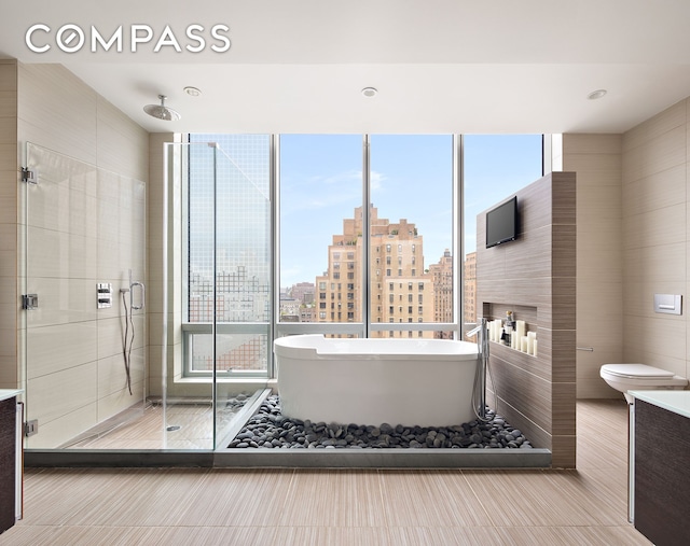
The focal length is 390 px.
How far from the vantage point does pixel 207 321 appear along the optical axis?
239 centimetres

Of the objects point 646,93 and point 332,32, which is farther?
point 646,93

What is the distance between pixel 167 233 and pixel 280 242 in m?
1.84

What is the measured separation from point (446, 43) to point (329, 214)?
86.8 inches

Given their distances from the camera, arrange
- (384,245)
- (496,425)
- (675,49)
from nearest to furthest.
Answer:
(675,49), (496,425), (384,245)

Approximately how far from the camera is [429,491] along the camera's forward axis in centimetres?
213

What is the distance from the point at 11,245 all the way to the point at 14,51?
112 centimetres

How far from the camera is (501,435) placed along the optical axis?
2682mm

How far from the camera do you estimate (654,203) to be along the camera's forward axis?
3.46 m

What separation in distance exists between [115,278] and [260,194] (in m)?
1.37

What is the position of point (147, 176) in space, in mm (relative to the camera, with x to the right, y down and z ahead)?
(-1920, -942, 3779)

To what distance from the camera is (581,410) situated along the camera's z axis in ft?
11.5

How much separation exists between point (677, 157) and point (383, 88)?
2.54 metres

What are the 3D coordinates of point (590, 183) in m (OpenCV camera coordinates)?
(2.43, -0.89, 3.87)

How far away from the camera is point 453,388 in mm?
2848

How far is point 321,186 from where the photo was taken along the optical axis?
4145mm

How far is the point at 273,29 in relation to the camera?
2049mm

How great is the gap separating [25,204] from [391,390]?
2648mm

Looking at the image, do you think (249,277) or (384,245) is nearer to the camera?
(249,277)

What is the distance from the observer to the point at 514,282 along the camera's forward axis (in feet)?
9.37

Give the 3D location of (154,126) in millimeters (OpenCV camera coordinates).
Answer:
(-1807, -1393, 3699)

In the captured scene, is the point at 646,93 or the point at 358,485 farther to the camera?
the point at 646,93

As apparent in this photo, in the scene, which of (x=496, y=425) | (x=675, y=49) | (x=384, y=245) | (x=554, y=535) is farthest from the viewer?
(x=384, y=245)
